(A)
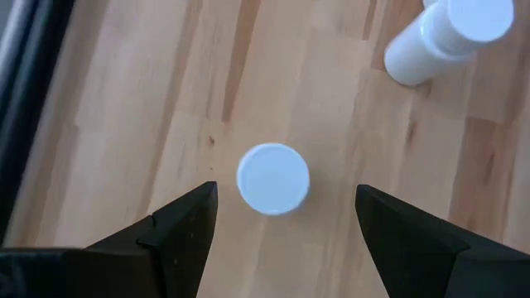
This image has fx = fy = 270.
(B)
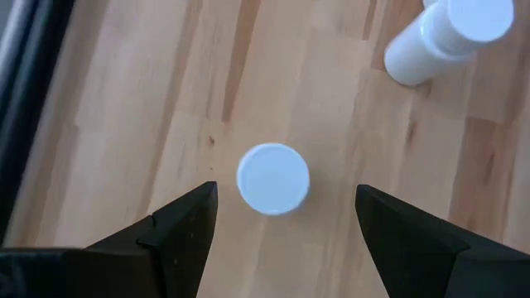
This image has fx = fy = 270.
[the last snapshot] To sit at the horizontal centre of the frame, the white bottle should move left.
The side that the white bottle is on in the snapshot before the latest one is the right.
